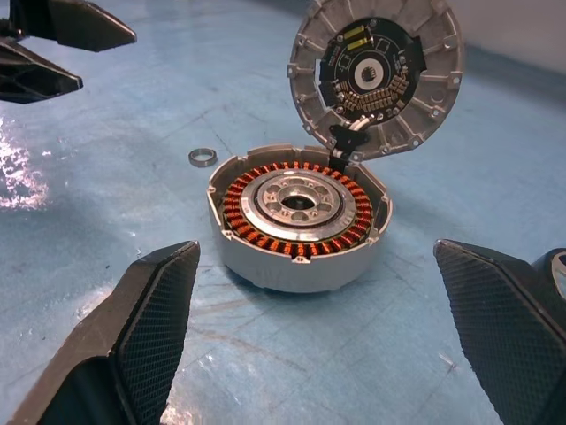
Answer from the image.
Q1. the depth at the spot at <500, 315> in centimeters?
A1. 7.5 centimetres.

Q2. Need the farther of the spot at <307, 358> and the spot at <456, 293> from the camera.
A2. The spot at <307, 358>.

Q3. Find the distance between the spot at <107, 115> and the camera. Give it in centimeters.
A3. 32.8 centimetres.

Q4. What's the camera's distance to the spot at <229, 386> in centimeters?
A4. 14.4 centimetres.

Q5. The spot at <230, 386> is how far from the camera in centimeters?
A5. 14.5 centimetres.

